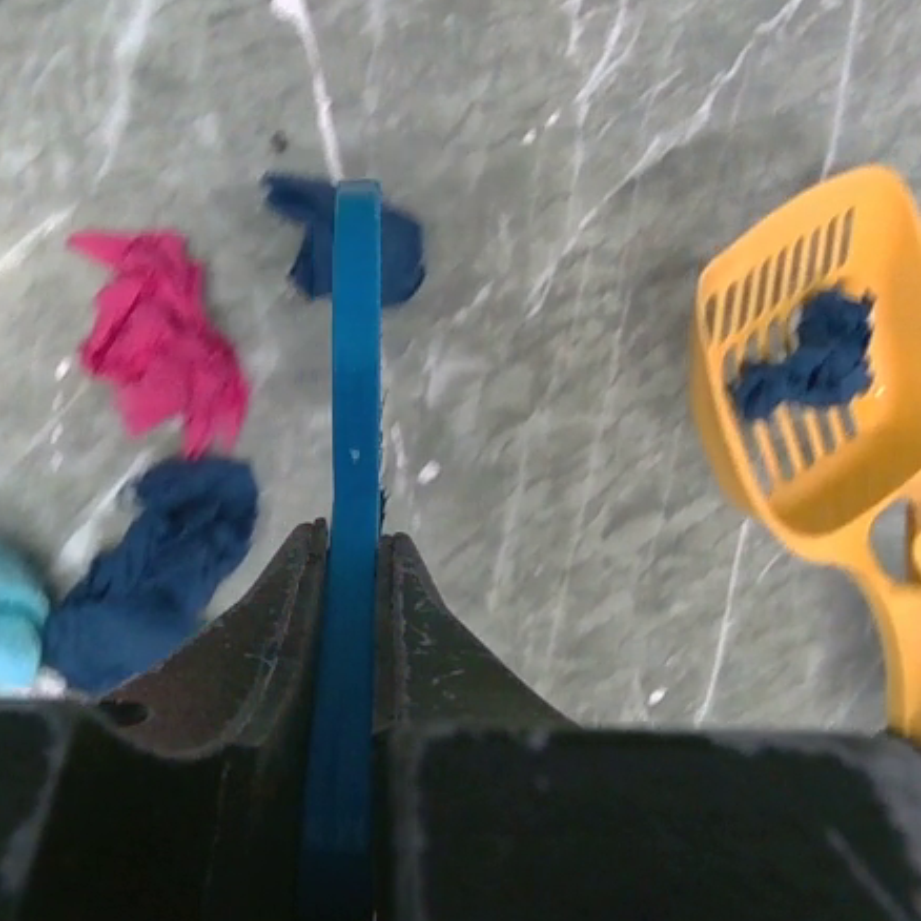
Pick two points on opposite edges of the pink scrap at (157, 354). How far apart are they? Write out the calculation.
Actual size ≈ 7.3 cm
Opposite edges: (111, 234), (195, 454)
Size in pixels = √((195 - 111)² + (454 - 234)²) = 235 px
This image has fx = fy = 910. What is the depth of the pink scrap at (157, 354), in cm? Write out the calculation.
Depth = focal length · actual size / size in pixels = 910 · 7.3 / 235 = 28.3 cm
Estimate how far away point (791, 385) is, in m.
0.303
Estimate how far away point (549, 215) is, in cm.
32.1
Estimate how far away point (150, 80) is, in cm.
27.5
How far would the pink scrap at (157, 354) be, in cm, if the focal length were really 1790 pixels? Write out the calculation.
Depth = focal length · actual size / size in pixels = 1790 · 7.3 / 235 = 55.6 cm
